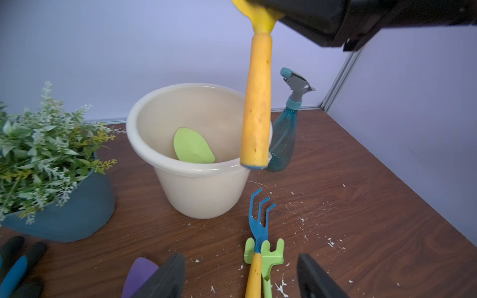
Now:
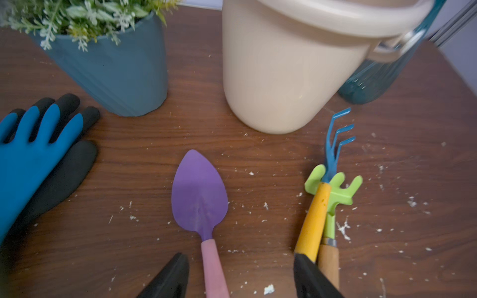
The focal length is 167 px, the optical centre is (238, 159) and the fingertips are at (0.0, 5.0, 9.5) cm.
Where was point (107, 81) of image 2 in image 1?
[53, 226]
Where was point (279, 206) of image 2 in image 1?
[224, 286]
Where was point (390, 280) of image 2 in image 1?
out of view
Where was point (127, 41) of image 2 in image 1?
[71, 197]
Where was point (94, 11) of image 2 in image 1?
[41, 192]
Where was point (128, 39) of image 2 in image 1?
[74, 194]
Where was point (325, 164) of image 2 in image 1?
[253, 237]
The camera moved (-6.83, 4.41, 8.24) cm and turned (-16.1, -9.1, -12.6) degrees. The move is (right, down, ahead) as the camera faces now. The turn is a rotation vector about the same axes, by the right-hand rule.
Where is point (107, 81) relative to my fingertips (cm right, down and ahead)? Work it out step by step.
In image 1: (53, 226)
Lens distortion: small, but non-square pixels can throw off triangulation
Estimated depth ≈ 19.4 cm
Right of the camera ≈ -15.3 cm
Down from the camera ≈ -8.6 cm
Offset = (right, down, depth) − fingertips = (-15.3, -8.6, 19.4) − (0.0, 5.0, 9.5) = (-15.3, -13.6, 9.9) cm
Between the fingers? no
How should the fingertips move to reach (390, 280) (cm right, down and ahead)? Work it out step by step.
In image 1: out of view, so can't triangulate
Estimated depth ≈ 22.7 cm
Right of the camera ≈ 20.8 cm
Down from the camera ≈ 15.4 cm
Offset = (right, down, depth) − fingertips = (20.8, 15.4, 22.7) − (0.0, 5.0, 9.5) = (20.8, 10.4, 13.2) cm
Between the fingers? no
